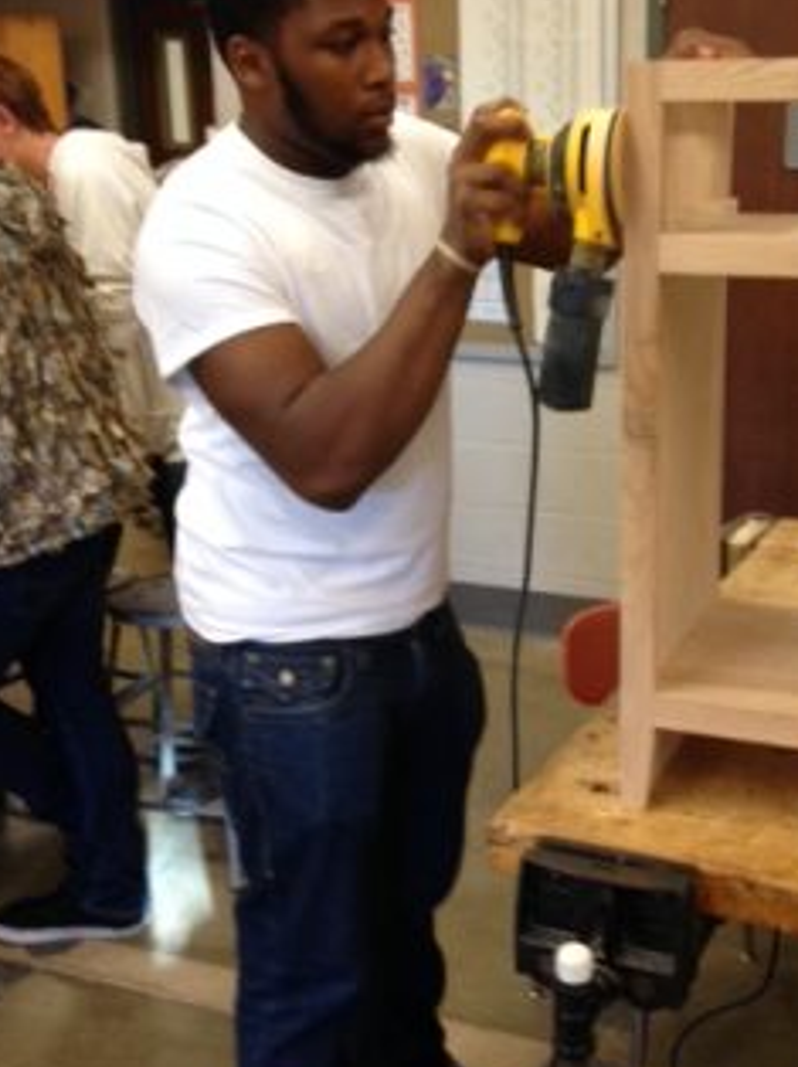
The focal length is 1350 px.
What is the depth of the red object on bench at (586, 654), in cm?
184.7
